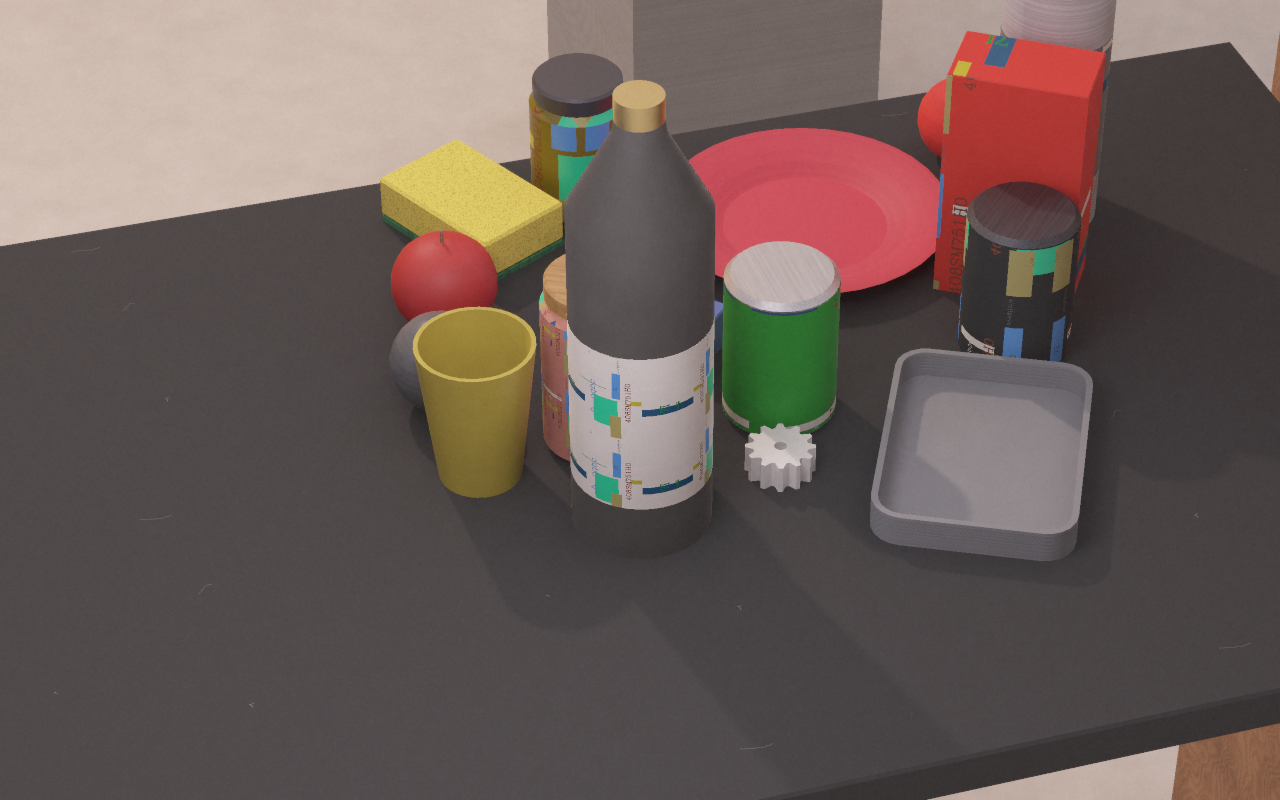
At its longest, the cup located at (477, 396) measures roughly 12 cm.
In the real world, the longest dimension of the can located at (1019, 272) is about 11 cm.
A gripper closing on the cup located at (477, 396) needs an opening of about 6 cm.
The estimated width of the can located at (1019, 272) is 7 cm.
